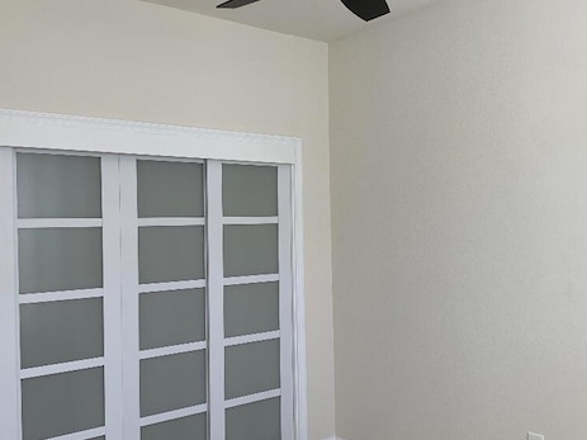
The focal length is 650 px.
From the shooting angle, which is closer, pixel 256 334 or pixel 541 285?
pixel 541 285

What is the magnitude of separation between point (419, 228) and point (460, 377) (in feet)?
2.88

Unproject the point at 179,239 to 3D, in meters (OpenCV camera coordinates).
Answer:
(-0.68, 0.11, 3.81)

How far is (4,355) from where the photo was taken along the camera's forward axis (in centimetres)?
309

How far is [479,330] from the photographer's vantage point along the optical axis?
361 centimetres

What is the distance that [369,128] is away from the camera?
4.19 m

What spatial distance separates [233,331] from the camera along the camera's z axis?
4.05 meters

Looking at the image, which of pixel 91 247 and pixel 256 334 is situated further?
pixel 256 334

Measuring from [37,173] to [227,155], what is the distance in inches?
45.4

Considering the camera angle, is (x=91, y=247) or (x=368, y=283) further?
(x=368, y=283)

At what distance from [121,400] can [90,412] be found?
0.59 ft

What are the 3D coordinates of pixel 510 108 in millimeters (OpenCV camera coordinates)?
(1126, -581, 3450)

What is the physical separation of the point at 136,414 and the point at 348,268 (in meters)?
1.65

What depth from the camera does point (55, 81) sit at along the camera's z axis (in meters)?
3.24

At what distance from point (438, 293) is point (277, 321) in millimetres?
1088

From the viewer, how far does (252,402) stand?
13.6ft

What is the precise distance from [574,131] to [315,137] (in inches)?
67.3

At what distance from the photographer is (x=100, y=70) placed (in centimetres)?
341

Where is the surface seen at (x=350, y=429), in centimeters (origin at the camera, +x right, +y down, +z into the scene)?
(38, 141, 437)

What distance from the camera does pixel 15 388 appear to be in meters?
3.13

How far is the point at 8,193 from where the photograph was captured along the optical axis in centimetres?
311
